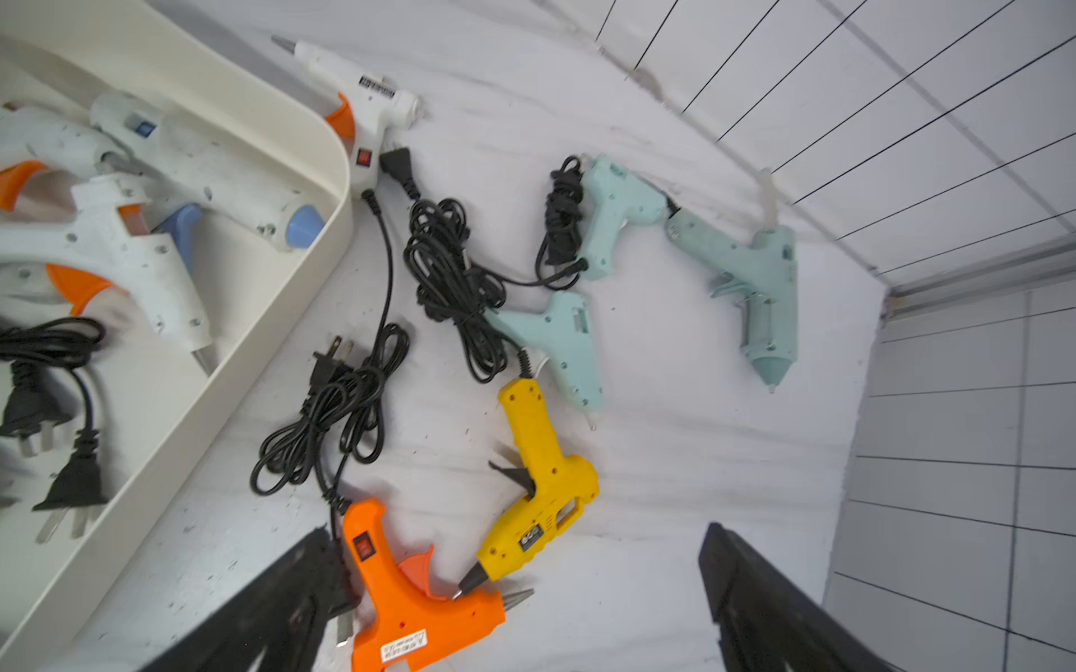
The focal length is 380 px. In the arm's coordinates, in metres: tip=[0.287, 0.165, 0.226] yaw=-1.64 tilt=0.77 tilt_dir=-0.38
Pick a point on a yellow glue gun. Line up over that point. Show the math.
Yellow glue gun: pixel (558, 479)
Going straight down, the gripper lands at: (449, 476)
Error right in the image ≈ 0.081 m
Error up in the image ≈ 0.000 m
Image right, in the arm's axes = (cos(yaw), sin(yaw)) = (cos(-1.64), sin(-1.64)) = (-0.069, -0.998)
Image up, in the arm's axes = (-sin(yaw), cos(yaw)) = (0.998, -0.069)
Move = error right × image right + error up × image up = 0.081 × (-0.069, -0.998) + 0.000 × (0.998, -0.069) = (-0.006, -0.081) m
Goal = tip + move = (0.287, 0.165) + (-0.006, -0.081) = (0.281, 0.084) m
Length of the move = √((-0.006)² + (-0.081)²) = 0.081 m
Lined up before moving (within 0.02 m)? 0.081 ≥ 0.02, so no
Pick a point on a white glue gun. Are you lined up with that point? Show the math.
White glue gun: pixel (379, 106)
Going straight down, the gripper lands at: (449, 476)
Error right in the image ≈ -0.081 m
Error up in the image ≈ 0.293 m
Image right, in the arm's axes = (cos(yaw), sin(yaw)) = (cos(-1.64), sin(-1.64)) = (-0.069, -0.998)
Image up, in the arm's axes = (-sin(yaw), cos(yaw)) = (0.998, -0.069)
Move = error right × image right + error up × image up = -0.081 × (-0.069, -0.998) + 0.293 × (0.998, -0.069) = (0.298, 0.061) m
Goal = tip + move = (0.287, 0.165) + (0.298, 0.061) = (0.585, 0.226) m
Length of the move = √(0.298² + 0.061²) = 0.304 m
Lined up (within 0.02 m)? 0.304 ≥ 0.02, so no
